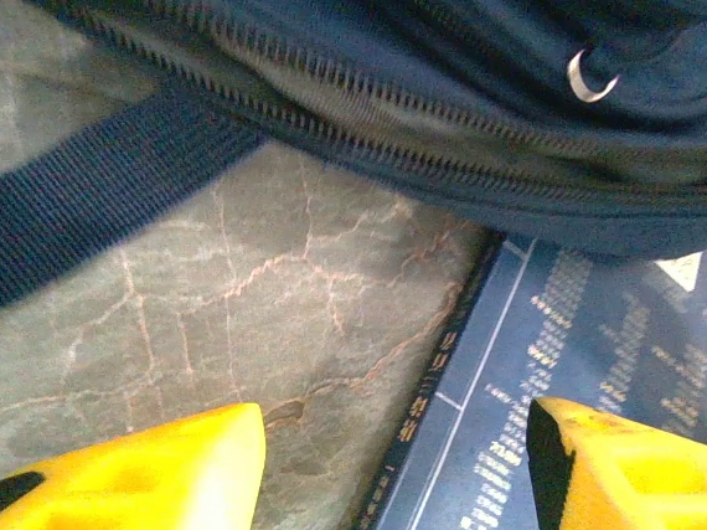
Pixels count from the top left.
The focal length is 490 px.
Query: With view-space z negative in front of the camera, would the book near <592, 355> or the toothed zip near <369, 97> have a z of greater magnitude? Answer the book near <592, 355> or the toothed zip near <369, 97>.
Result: the book
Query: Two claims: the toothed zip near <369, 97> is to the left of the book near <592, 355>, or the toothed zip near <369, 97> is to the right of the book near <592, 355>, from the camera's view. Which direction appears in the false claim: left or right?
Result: right
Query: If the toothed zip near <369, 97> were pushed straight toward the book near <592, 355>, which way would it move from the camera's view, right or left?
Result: right
